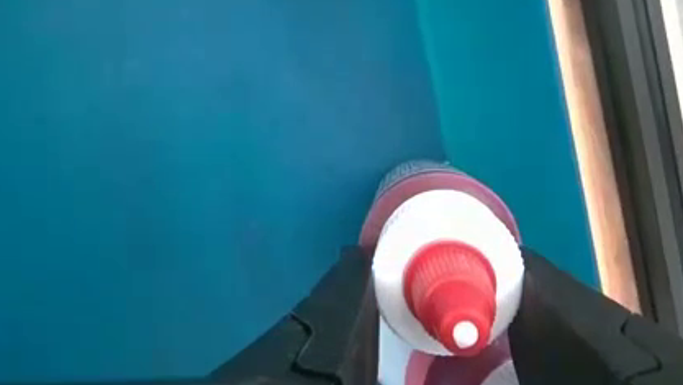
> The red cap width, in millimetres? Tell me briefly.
Just about 14 millimetres.
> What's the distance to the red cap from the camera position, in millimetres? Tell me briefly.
I'd estimate 83 millimetres.
